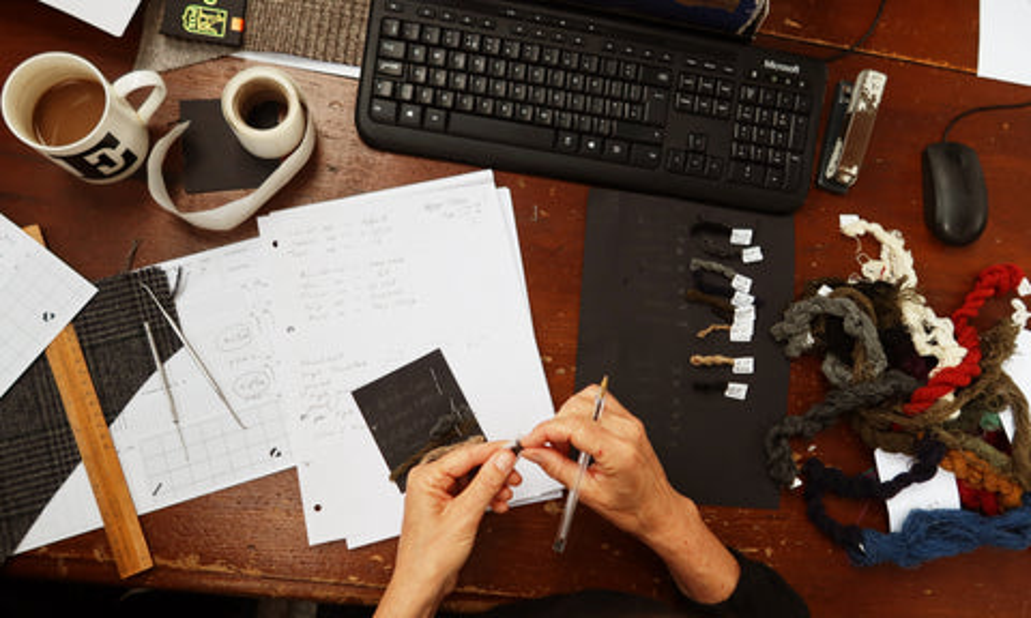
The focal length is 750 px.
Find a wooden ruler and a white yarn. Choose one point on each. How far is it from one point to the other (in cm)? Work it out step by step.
Wooden ruler: pixel (95, 449), depth ≈ 61.9 cm
White yarn: pixel (911, 303), depth ≈ 69.0 cm
Difference in the image plane ≈ 72.3 cm
Depth difference = 69.0 - 61.9 = 7.1 cm
Distance = √(difference in the image plane² + depth difference²) = √(72.3² + 7.1²) = 72.6 cm
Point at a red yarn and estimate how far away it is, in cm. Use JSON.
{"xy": [965, 337], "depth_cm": 68.9}
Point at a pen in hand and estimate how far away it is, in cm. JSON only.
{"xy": [578, 477], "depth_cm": 58.9}
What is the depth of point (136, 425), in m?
0.63
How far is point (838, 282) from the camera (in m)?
0.70
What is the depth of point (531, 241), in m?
0.69
